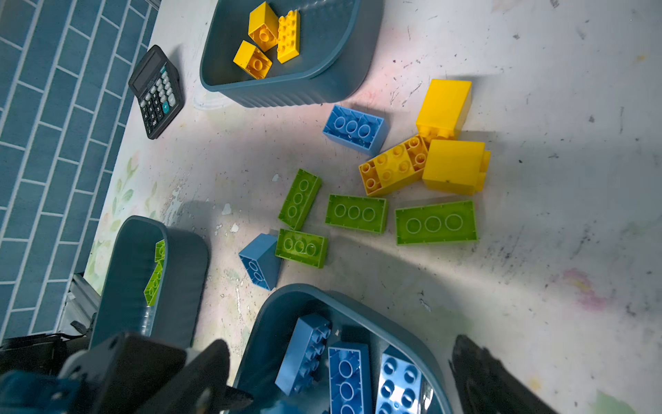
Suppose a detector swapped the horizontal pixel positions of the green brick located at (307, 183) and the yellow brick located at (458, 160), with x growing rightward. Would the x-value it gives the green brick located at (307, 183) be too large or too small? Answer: too large
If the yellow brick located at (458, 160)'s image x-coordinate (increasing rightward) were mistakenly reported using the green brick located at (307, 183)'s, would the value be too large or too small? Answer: too small
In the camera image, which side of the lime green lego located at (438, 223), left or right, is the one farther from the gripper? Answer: right
